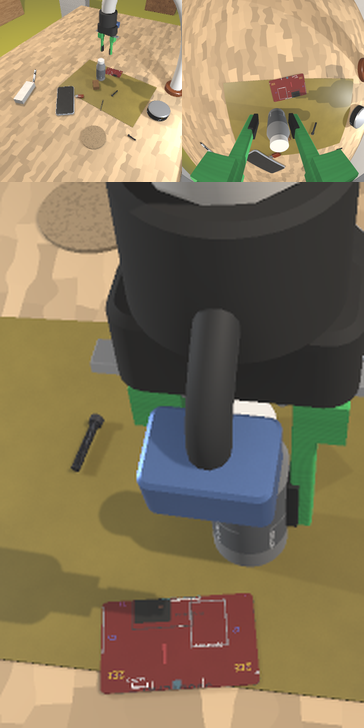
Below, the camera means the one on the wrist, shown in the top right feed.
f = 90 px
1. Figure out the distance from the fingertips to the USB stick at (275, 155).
approx 234 mm
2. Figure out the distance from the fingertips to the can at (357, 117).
approx 304 mm
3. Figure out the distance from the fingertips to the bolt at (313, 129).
approx 194 mm
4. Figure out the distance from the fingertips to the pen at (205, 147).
approx 382 mm
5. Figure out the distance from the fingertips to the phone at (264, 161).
approx 274 mm
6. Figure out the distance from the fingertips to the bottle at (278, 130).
approx 47 mm
